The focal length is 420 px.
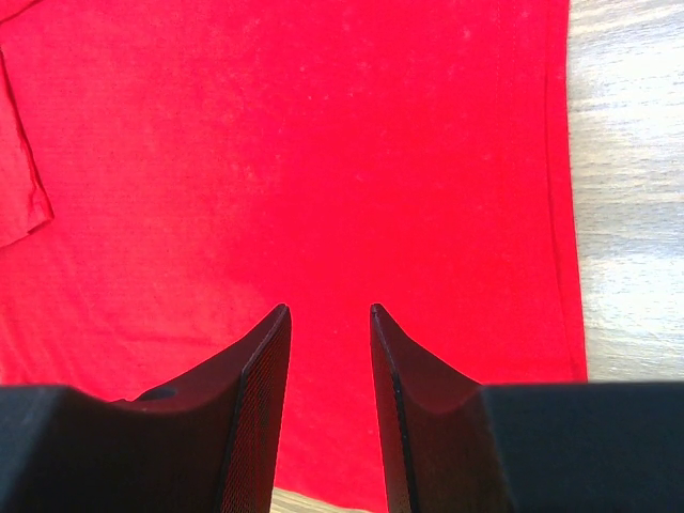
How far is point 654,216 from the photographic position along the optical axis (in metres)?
0.167

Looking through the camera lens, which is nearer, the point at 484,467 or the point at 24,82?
the point at 484,467

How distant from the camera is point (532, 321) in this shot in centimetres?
20.0

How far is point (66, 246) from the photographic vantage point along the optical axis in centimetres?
34.4

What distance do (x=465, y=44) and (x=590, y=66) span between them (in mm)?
50

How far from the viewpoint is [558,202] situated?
180mm

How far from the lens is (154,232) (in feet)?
0.968

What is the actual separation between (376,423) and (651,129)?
8.17 inches

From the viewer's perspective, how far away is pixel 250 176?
246 millimetres

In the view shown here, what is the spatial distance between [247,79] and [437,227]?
13.1 centimetres

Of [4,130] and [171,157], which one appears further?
[4,130]

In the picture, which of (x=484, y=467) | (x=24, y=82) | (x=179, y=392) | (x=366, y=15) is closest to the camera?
(x=484, y=467)

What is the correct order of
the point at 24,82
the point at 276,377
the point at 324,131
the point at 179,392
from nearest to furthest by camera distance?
the point at 179,392 < the point at 276,377 < the point at 324,131 < the point at 24,82

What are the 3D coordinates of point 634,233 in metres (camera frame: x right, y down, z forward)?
(0.120, -0.010, 0.172)

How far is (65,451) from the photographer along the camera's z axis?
0.120 feet

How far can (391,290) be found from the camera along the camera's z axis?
8.97 inches

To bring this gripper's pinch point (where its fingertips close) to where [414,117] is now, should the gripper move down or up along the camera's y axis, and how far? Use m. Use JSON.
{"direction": "up", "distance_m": 0.086}

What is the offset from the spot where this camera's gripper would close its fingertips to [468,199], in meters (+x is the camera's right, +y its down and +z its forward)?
(0.064, -0.048, 0.047)

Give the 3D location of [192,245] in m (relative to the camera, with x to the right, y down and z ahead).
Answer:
(-0.103, -0.009, 0.283)

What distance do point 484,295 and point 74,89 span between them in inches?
11.88

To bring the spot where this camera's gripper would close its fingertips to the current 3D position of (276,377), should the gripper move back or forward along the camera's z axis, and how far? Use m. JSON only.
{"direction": "back", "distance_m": 0.033}

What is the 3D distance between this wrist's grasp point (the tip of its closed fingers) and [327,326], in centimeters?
10.7

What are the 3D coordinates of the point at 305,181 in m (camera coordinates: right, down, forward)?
(-0.022, -0.043, 0.231)

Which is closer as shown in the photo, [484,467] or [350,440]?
[484,467]

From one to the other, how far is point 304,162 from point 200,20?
0.098 m

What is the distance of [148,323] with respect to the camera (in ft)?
1.078

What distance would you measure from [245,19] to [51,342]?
1.181 feet
